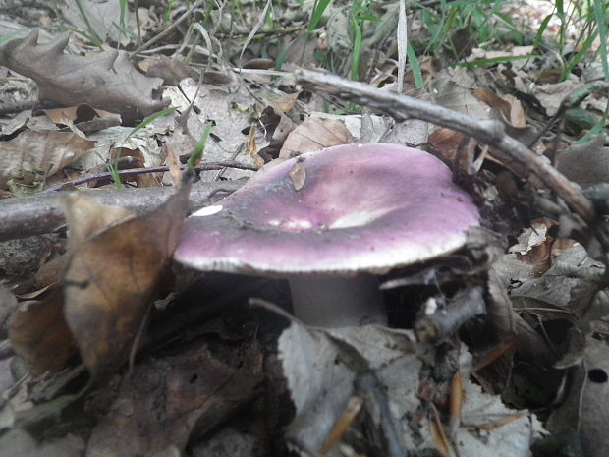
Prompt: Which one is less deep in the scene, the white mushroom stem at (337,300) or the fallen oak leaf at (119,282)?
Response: That would be the fallen oak leaf.

